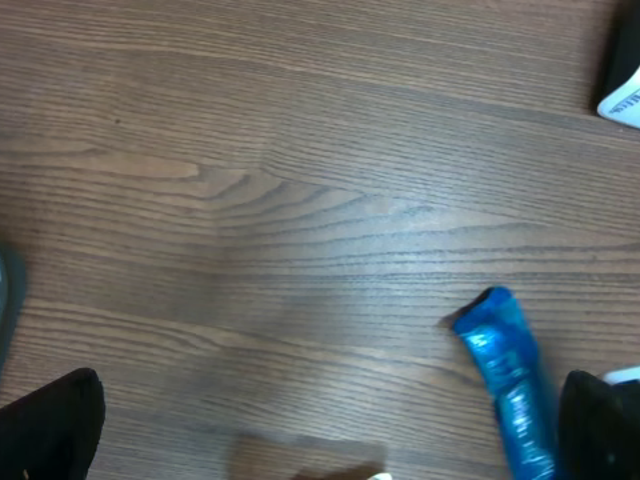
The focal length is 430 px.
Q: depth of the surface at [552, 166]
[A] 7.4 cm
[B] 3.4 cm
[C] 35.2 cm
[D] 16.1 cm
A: C
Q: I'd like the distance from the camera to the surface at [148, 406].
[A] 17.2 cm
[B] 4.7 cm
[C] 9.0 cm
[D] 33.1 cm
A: D
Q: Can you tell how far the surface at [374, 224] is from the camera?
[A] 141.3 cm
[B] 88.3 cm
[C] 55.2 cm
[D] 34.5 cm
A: D
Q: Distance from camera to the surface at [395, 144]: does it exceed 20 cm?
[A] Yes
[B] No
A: A
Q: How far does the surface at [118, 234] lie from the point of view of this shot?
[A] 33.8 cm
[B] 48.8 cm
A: A
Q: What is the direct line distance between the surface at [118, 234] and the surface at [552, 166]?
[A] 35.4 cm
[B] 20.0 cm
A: A
